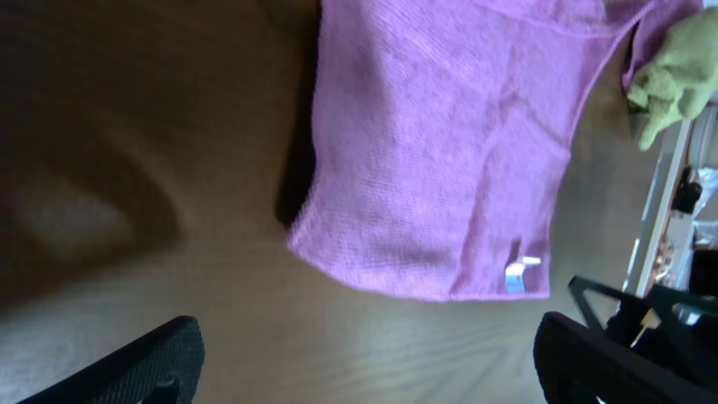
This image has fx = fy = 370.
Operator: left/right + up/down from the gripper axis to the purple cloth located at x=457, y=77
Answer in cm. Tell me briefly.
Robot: You'd move 5.3 centimeters to the right and 4.5 centimeters up.
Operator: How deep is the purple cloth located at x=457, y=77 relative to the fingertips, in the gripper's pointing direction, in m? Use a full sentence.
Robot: To be level with the purple cloth located at x=457, y=77, the gripper must still advance 0.143 meters.
